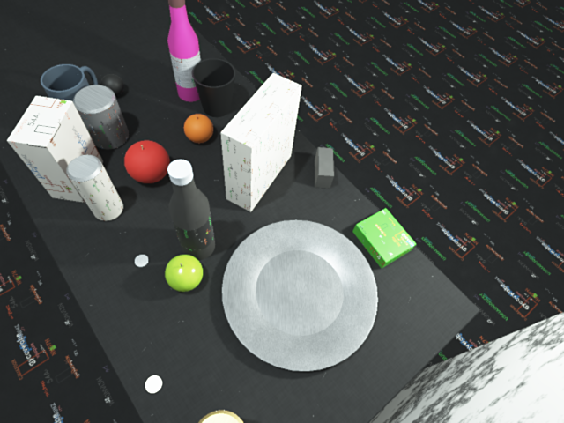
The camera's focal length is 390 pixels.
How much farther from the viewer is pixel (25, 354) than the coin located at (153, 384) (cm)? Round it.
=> About 87 centimeters
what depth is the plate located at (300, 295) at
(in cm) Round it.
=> About 67 centimeters
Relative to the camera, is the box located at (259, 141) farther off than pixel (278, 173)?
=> No
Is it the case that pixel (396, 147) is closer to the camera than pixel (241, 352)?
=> No
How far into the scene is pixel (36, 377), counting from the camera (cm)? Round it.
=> About 141 centimeters
